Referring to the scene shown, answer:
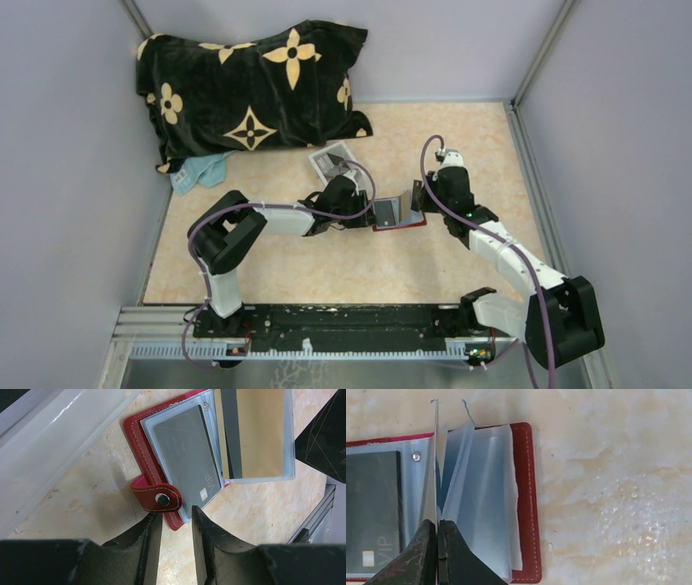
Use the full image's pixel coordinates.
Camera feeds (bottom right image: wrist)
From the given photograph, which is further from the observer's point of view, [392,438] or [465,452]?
[392,438]

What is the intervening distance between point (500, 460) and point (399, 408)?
0.089 metres

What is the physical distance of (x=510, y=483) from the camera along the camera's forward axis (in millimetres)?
239

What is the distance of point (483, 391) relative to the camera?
0.254 meters

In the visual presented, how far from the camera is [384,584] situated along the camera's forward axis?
0.260ft

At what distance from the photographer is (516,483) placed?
9.51 inches

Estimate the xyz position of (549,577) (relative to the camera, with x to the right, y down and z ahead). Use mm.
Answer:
(18, 58, 246)

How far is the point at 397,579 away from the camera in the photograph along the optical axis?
83 mm

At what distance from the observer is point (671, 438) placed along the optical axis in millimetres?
241

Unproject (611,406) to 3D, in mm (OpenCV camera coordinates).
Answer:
(57, -51, 245)

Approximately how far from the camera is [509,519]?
238 mm

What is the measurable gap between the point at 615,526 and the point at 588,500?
0.073 ft

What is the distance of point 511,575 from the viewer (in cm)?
24.1

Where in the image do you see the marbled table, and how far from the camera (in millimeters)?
(642,396), 243 millimeters

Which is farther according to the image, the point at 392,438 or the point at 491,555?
the point at 392,438

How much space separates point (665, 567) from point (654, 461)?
0.064 metres

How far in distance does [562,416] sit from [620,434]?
0.037 metres
